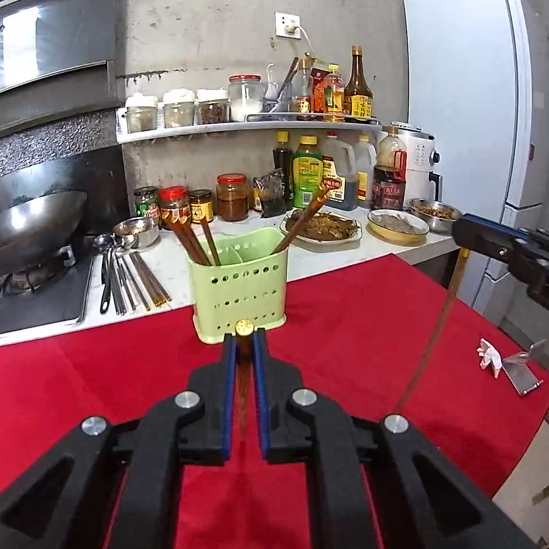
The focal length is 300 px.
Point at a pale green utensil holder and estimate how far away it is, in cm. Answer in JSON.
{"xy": [248, 284], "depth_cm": 40.6}
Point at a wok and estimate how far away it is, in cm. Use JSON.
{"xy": [40, 236], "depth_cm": 46.7}
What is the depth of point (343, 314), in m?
0.48
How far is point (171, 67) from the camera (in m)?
0.67
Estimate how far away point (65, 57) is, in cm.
50.4
